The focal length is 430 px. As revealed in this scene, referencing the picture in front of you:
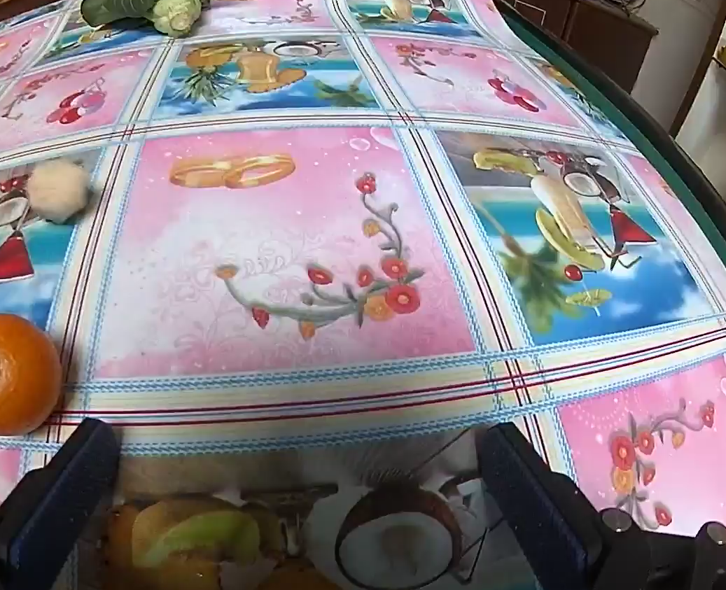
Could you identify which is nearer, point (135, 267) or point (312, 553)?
point (312, 553)

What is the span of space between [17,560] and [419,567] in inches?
3.61

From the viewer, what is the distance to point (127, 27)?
298 millimetres

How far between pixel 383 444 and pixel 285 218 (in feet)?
0.300

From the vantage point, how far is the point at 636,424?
0.127m

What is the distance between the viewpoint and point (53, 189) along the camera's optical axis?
136 millimetres

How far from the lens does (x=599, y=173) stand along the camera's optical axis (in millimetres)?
221

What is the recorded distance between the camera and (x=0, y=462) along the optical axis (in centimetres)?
8.7

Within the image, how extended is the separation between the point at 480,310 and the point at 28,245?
7.06 inches

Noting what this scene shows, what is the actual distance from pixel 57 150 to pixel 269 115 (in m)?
0.117

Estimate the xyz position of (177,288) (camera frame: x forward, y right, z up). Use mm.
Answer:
(135, -62, 2)

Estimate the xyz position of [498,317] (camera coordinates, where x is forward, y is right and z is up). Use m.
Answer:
(0.146, 0.048, -0.008)

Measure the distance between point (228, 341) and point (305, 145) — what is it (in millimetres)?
107

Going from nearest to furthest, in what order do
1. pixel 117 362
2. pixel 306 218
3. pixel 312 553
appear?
pixel 312 553 → pixel 117 362 → pixel 306 218

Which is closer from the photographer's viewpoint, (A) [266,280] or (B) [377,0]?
(A) [266,280]

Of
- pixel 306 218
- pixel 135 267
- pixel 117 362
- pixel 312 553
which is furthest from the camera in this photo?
pixel 306 218

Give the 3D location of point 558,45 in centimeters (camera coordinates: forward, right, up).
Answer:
(36.1, 21.3, 25.6)

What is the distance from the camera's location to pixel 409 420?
0.119 metres

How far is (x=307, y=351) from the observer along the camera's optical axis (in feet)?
0.421

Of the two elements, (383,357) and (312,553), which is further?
(383,357)

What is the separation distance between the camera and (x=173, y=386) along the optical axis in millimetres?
115

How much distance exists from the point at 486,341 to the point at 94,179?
0.178 metres

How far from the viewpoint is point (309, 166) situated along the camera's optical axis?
0.182 meters
